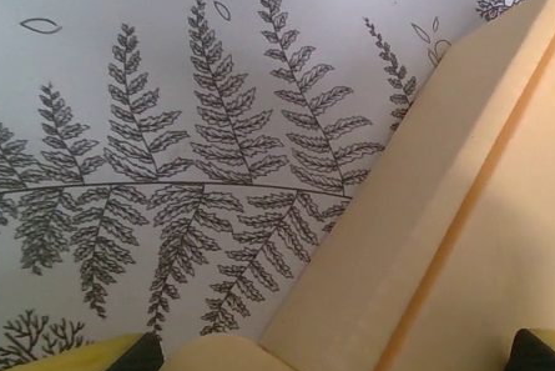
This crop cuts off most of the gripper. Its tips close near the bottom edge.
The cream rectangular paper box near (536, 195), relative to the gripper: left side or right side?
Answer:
right
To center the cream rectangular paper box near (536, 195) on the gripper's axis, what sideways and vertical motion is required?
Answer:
42 millimeters to the right and 25 millimeters up
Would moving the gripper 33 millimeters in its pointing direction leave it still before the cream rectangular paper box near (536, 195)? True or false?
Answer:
false
